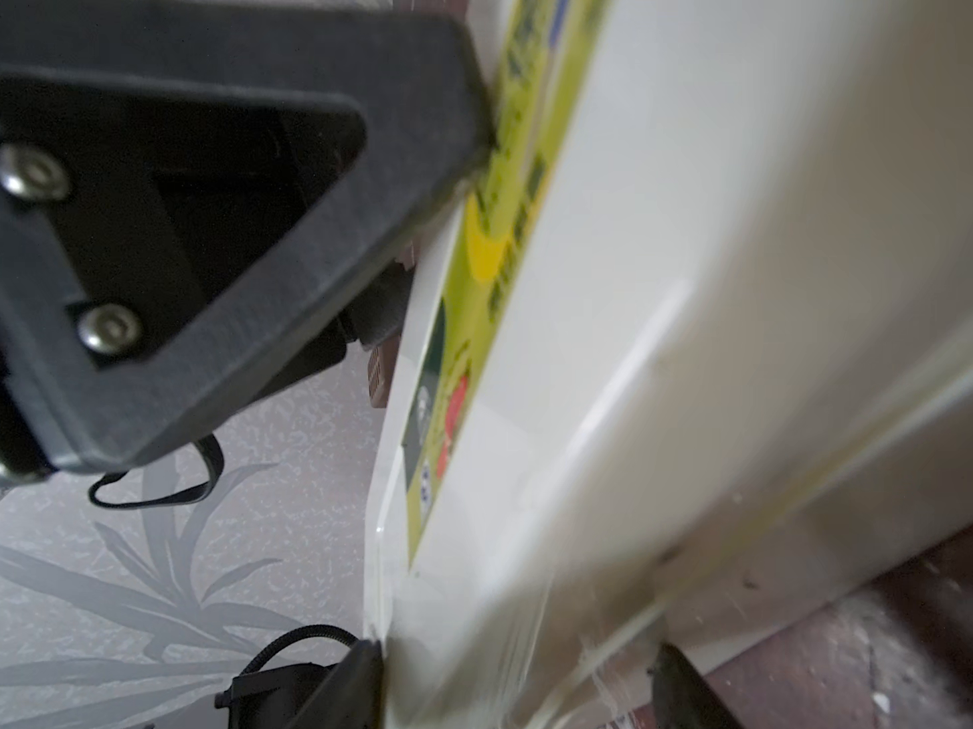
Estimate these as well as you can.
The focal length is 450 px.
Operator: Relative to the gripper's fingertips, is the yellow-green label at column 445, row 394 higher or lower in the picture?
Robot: higher
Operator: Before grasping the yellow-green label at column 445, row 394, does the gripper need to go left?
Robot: yes
